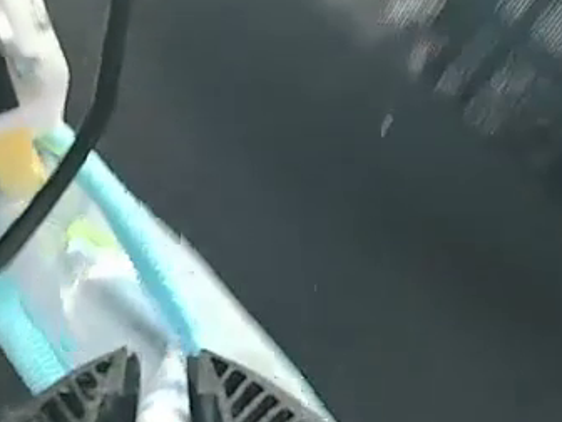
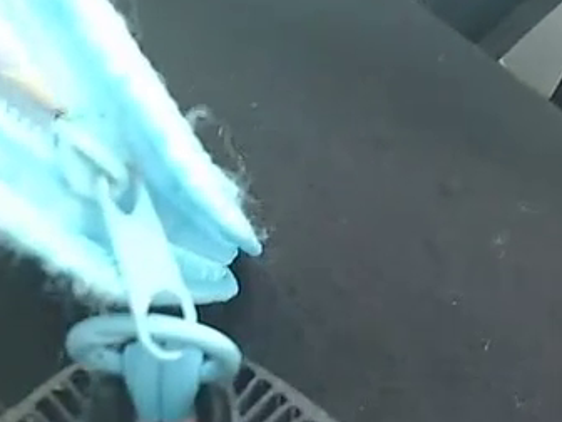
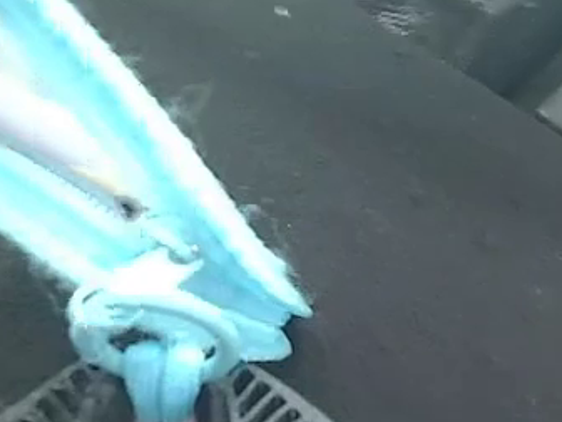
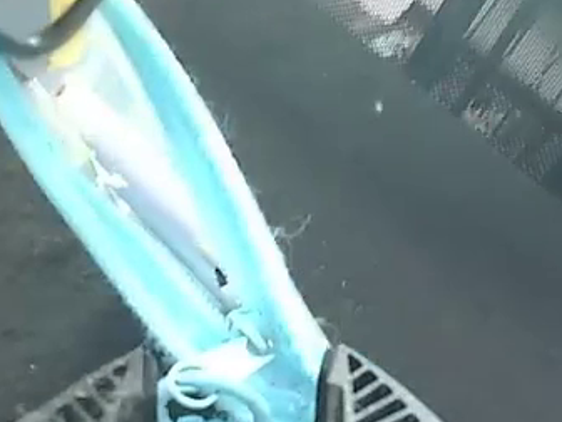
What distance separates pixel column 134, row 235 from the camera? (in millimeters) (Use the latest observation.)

156 mm.

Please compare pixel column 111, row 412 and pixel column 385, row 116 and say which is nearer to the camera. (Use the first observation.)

Pixel column 111, row 412.

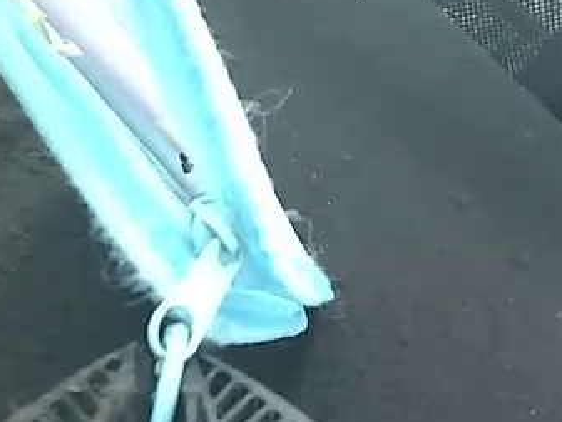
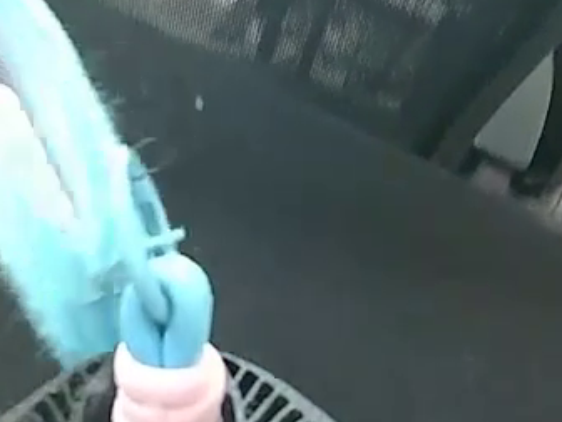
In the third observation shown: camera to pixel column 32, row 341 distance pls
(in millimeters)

260 mm.

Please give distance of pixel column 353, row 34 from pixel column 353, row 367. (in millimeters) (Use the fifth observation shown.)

213 mm.

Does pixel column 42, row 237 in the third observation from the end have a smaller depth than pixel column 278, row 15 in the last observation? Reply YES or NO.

YES.

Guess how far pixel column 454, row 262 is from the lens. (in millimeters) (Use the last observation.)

429 mm.

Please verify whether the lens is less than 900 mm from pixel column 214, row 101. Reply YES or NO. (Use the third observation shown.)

YES.

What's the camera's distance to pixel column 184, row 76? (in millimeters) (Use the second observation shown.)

335 mm.

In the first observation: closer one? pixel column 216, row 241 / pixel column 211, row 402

Pixel column 211, row 402.

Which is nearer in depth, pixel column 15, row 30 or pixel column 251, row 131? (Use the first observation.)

Pixel column 15, row 30.

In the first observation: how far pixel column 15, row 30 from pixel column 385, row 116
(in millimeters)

402 mm.

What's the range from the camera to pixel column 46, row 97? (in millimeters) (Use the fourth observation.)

160 mm.

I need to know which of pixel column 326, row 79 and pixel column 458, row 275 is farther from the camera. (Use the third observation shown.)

Pixel column 326, row 79.

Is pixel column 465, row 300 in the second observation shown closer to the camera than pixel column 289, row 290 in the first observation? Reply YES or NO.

YES.

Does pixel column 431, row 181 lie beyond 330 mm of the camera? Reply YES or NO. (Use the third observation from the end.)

YES.

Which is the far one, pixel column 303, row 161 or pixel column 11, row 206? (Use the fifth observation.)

Pixel column 303, row 161.

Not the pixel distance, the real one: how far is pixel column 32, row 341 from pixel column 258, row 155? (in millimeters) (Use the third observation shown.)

152 mm.

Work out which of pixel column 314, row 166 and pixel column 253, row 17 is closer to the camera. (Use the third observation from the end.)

Pixel column 314, row 166.

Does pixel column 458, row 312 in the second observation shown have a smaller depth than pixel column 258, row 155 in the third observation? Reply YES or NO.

YES.

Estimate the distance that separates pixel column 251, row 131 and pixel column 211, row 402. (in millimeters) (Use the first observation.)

334 mm.

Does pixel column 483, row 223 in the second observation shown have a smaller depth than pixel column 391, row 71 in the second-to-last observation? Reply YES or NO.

YES.

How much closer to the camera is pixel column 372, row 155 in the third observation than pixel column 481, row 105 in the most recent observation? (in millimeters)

110 mm.

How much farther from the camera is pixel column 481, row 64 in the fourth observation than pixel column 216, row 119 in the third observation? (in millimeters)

170 mm.

